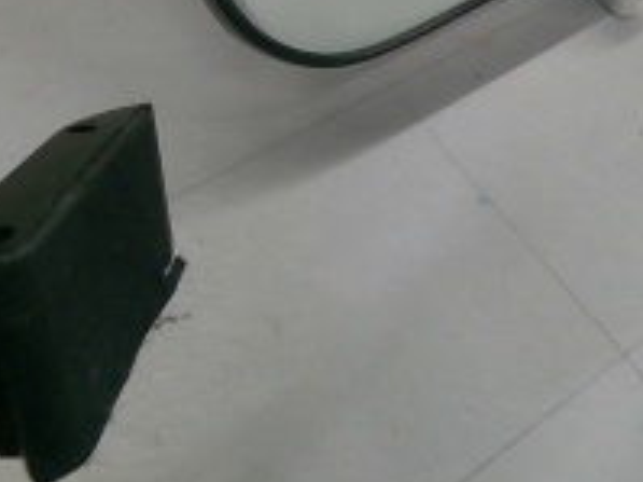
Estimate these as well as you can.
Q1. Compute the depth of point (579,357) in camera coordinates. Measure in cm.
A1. 15.5

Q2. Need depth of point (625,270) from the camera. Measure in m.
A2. 0.164

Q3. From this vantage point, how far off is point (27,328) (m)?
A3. 0.073

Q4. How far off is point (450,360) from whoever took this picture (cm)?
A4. 15.6

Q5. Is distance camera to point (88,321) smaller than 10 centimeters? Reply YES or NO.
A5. YES.

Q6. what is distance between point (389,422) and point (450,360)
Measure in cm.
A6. 1.9

